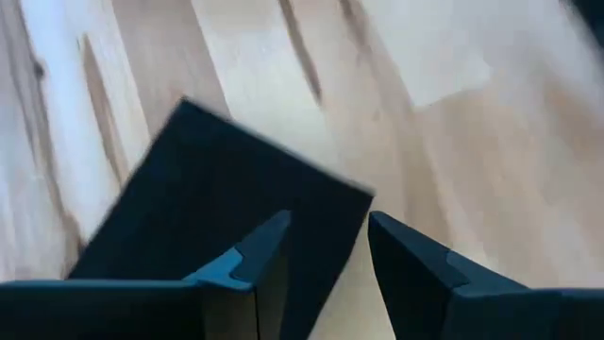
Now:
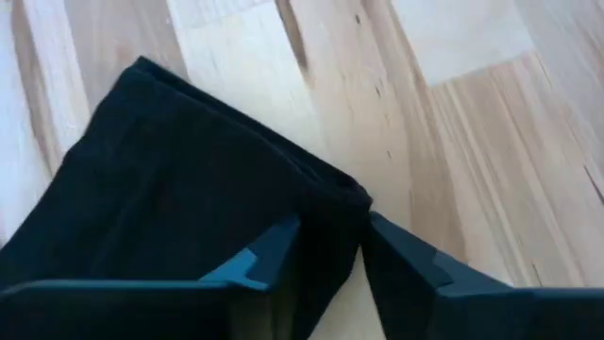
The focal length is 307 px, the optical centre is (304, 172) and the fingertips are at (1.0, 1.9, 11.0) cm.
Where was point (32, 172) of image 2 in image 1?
[106, 183]
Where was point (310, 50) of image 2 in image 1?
[322, 84]
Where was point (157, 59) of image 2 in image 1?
[202, 94]
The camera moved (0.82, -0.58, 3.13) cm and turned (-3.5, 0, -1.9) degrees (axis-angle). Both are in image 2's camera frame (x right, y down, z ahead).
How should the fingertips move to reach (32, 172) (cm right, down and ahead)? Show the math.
Same point in image 1: (106, 183)
Lens distortion: small
Without the rotation = (106, 183) rotated by (3.5, 0, 1.9) degrees = (106, 158)
Parallax in x = 106 - 32 = 74 px
Pixels from centre = 106 - 304 = -198 px
Depth = (focal length * move right - pixels from centre * move ahead) / parallax = (307 * 0.82 - (-198) * 3.13) / 74 = (251.74 - (-619.74)) / 74 = 871.48 / 74 = 11.8 cm
Right of the camera = (x - centre x) * depth / focal length = (32 - 304) * 11.8 / 307 = -10.5 cm
Down from the camera = (y - centre y) * depth / focal length = (172 - 172) * 11.8 / 307 = 0.0 cm
From the fingertips = (right, down, depth) - fingertips = (-10.5, 0.0, 11.8) - (1.0, 1.9, 11.0) = (-11.5, -1.9, 0.8) cm
Between the fingers? no
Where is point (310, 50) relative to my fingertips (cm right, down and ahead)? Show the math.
Same point in image 1: (322, 84)
Lens distortion: small, but the parallax is too slight for a reliable depth
Depth: about 11.5 cm
Right of the camera = (x - centre x) * depth / focal length = (310 - 304) * 11.5 / 307 = 0.2 cm
Down from the camera = (y - centre y) * depth / focal length = (50 - 172) * 11.5 / 307 = -4.6 cm
From the fingertips = (right, down, depth) - fingertips = (0.2, -4.6, 11.5) - (1.0, 1.9, 11.0) = (-0.8, -6.5, 0.5) cm
Between the fingers? no
